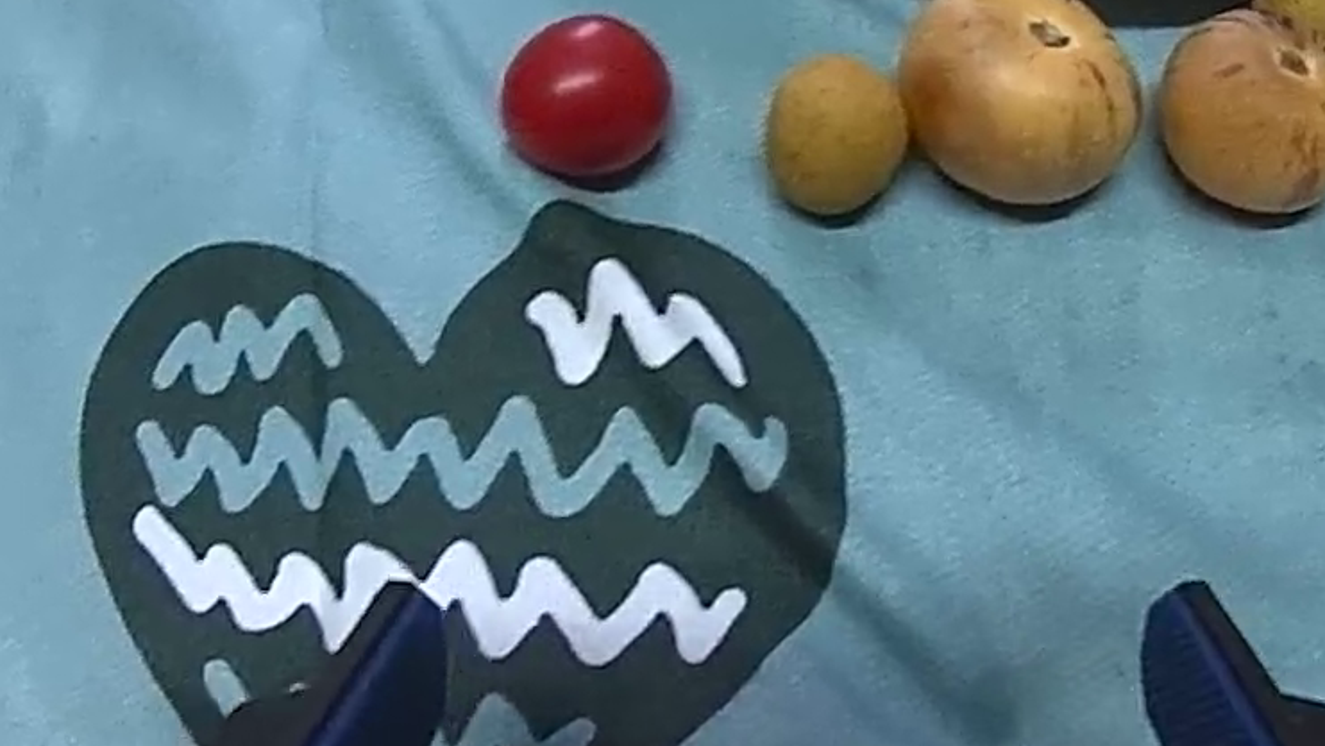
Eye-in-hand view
**how wide the red tomato @ x=587, y=90 is, in centimetres?**
About 3.1 cm.

**Tell me the distance from the viewpoint to the red tomato @ x=587, y=90. Report lengths in centimetres.**
About 19.2 cm.

